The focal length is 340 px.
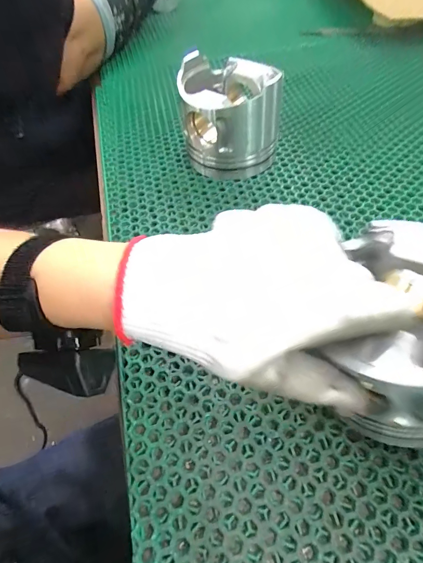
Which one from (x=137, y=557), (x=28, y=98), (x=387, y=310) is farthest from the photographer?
(x=28, y=98)

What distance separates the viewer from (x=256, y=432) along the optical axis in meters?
0.240

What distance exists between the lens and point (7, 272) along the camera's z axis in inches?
8.15

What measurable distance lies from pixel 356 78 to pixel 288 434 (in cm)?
63.1

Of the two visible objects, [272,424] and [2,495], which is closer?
[272,424]

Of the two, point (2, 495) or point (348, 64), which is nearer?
point (2, 495)

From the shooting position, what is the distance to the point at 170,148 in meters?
0.450

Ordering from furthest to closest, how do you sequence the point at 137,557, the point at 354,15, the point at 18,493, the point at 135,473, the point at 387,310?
the point at 354,15 → the point at 18,493 → the point at 135,473 → the point at 137,557 → the point at 387,310

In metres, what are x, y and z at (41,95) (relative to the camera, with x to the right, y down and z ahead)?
(-0.296, -0.326, 0.587)

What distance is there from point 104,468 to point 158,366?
0.194m

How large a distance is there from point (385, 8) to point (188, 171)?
0.578 m

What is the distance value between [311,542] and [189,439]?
95mm

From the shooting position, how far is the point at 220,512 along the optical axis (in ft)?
0.702

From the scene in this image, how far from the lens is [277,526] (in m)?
0.208

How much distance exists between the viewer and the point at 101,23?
517 millimetres

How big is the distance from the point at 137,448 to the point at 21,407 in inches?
34.98

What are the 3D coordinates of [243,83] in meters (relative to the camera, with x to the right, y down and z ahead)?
(0.037, -0.229, 0.386)

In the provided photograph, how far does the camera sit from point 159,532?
0.209m

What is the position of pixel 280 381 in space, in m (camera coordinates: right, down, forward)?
(0.035, 0.051, 0.169)

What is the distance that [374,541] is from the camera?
7.85 inches

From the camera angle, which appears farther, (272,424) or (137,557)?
(272,424)

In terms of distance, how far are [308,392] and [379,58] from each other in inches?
26.80

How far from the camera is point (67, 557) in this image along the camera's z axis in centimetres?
31.2
